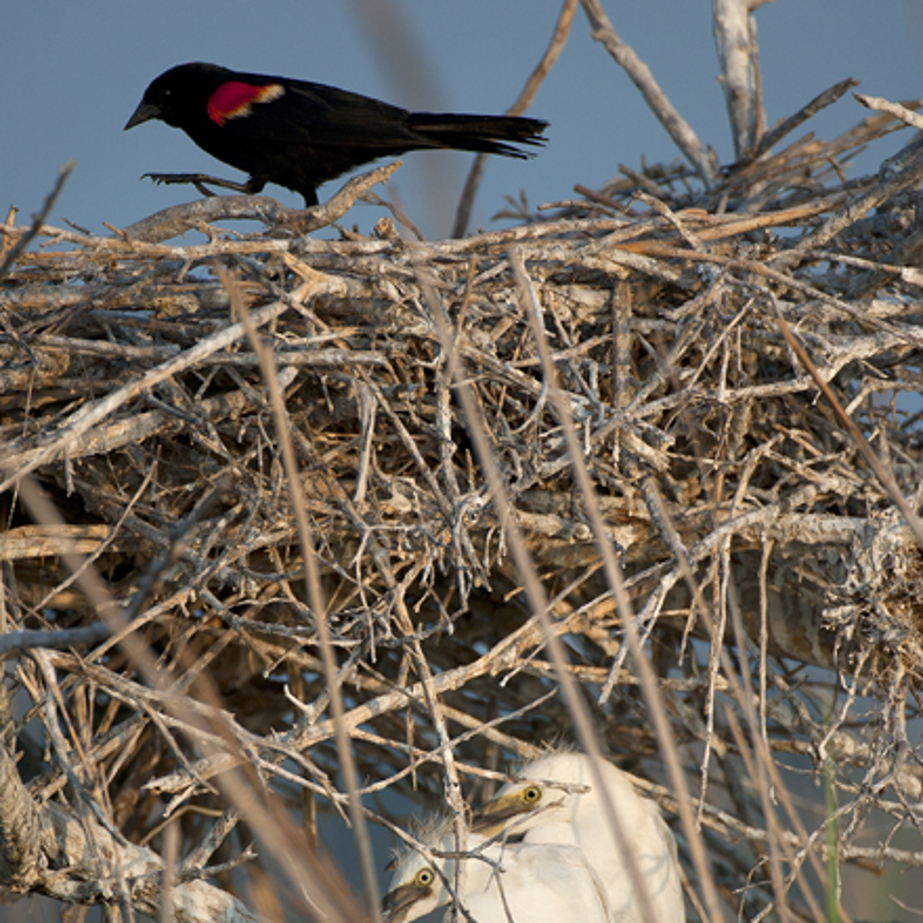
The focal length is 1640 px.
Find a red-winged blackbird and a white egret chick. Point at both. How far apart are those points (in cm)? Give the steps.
Red-winged blackbird: at (307, 129), depth ≈ 86.9 cm
White egret chick: at (653, 852), depth ≈ 83.7 cm
Difference across the image ≈ 41.9 cm
Depth difference = 86.9 − 83.7 = 3.2 cm
Total distance = √(difference across the image² + depth difference²) = √(41.9² + 3.2²) = 42.0 cm
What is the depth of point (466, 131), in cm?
84.1
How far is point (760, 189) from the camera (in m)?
0.932
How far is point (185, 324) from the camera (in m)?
0.742
